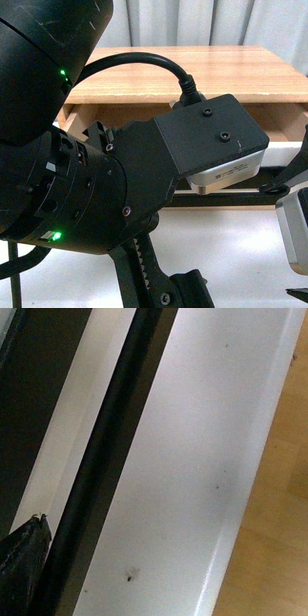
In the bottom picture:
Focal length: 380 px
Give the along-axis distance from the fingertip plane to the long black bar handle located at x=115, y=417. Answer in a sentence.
Along where the gripper points, the separation between its tips and the long black bar handle located at x=115, y=417 is 0.3 in.
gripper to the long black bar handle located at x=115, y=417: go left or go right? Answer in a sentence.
For alignment with the long black bar handle located at x=115, y=417, the direction of travel is left.
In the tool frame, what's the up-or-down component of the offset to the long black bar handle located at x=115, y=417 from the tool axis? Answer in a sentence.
In the gripper frame, the vertical correction needed to align with the long black bar handle located at x=115, y=417 is 1.1 in up.
